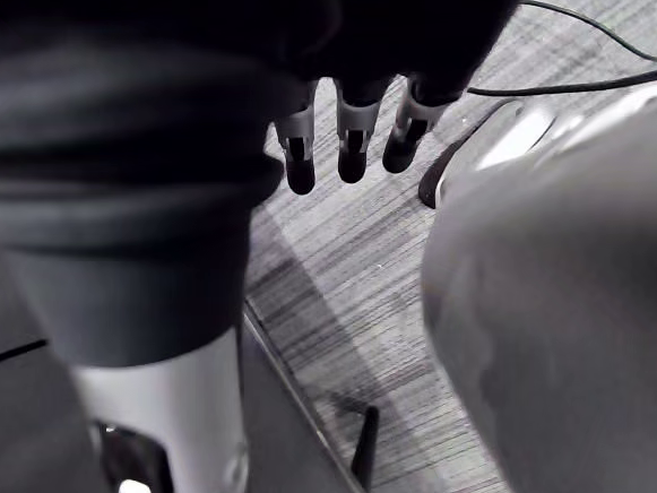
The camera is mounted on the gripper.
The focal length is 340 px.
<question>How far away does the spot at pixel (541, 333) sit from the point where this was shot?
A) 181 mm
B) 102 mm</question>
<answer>B) 102 mm</answer>
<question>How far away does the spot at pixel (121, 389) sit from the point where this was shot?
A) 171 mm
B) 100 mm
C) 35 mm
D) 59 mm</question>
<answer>D) 59 mm</answer>
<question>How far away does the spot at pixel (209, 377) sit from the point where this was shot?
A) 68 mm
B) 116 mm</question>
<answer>A) 68 mm</answer>
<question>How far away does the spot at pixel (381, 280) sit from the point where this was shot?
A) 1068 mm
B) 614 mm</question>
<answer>B) 614 mm</answer>
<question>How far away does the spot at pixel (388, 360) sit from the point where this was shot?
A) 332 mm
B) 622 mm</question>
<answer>B) 622 mm</answer>
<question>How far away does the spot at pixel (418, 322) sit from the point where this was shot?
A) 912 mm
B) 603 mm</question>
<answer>B) 603 mm</answer>
